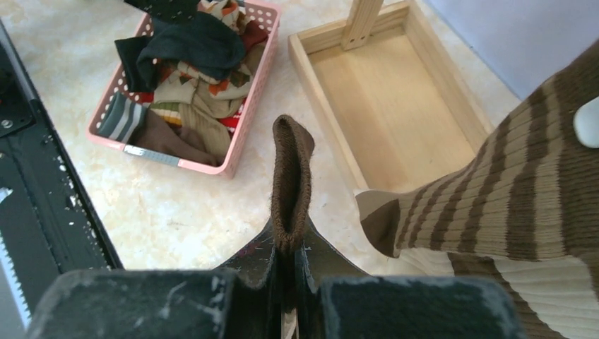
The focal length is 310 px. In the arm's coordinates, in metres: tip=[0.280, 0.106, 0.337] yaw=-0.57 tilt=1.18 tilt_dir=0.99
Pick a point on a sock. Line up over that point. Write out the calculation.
Sock: at (123, 119)
Spot straight below the gripper: (291, 213)
Gap right in the picture ≈ -0.248 m
Gap up in the picture ≈ 0.184 m
Picture right, in the arm's axes = (cos(yaw), sin(yaw)) = (cos(-0.57), sin(-0.57)) = (0.842, -0.540)
Picture up, in the arm's axes = (-sin(yaw), cos(yaw)) = (0.540, 0.842)
Move = gap right × picture right + gap up × picture up = -0.248 × (0.842, -0.540) + 0.184 × (0.540, 0.842) = (-0.109, 0.289) m
Goal = tip + move = (0.280, 0.106) + (-0.109, 0.289) = (0.171, 0.395) m
Length of the move = √((-0.109)² + 0.289²) = 0.309 m
Lined up already (within 0.02 m)? 0.309 ≥ 0.02, so no
